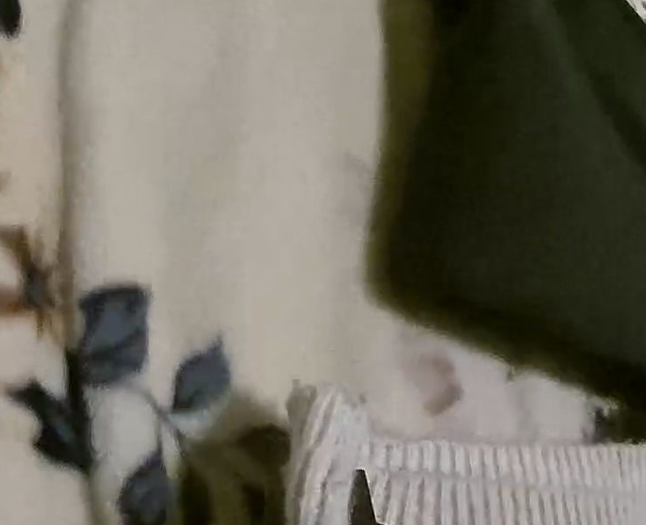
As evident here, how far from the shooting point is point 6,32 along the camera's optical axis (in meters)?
0.134

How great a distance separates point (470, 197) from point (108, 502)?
13.7 centimetres

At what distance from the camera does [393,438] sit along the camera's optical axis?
0.496 ft

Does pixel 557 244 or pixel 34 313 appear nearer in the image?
pixel 34 313

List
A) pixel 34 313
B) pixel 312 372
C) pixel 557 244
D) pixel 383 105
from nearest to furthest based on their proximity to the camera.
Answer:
1. pixel 34 313
2. pixel 312 372
3. pixel 557 244
4. pixel 383 105

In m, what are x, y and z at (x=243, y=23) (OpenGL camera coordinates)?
(-0.028, 0.087, -0.180)

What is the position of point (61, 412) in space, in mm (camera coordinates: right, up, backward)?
(-60, -33, -110)

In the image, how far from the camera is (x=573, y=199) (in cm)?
18.4

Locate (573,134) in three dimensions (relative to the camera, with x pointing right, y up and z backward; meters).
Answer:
(0.101, 0.055, -0.199)

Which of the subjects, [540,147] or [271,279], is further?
[540,147]

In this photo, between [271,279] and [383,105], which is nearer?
[271,279]

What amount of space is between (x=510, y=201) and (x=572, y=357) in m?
0.079

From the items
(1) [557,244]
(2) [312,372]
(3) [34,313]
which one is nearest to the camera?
(3) [34,313]

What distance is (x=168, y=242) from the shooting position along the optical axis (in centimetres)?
13.8

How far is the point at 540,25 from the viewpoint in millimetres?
217

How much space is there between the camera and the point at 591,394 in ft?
0.669

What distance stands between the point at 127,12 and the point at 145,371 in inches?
4.62

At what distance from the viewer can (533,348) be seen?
0.635 feet

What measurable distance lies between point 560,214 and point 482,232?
37 millimetres

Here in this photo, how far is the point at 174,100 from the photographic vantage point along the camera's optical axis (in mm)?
154

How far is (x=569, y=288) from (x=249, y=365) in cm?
11.0

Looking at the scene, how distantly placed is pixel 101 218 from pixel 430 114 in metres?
0.121

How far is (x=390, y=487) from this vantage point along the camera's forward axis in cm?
14.2
